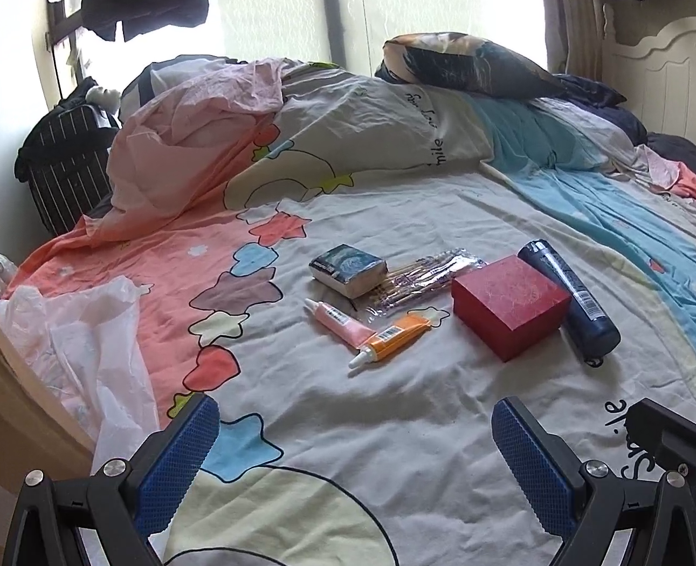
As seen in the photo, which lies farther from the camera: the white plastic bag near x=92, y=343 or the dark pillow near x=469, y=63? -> The dark pillow
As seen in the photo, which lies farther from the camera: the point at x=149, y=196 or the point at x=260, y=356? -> The point at x=149, y=196
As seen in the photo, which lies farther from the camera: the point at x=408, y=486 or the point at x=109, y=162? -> The point at x=109, y=162
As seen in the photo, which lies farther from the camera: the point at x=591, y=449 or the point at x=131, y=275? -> The point at x=131, y=275
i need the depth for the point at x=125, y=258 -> 42.6 cm
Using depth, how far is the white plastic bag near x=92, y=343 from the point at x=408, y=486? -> 32.1 cm
